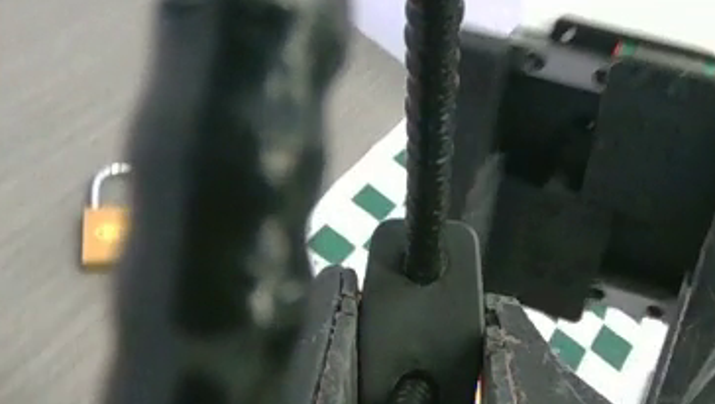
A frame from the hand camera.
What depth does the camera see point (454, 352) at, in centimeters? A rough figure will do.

12 centimeters

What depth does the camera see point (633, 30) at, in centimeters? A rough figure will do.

22 centimeters

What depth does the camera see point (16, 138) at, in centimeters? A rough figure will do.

70 centimeters

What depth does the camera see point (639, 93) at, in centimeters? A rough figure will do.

22 centimeters

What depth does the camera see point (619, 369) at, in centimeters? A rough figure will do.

78 centimeters

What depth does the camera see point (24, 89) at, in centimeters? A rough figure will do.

73 centimeters

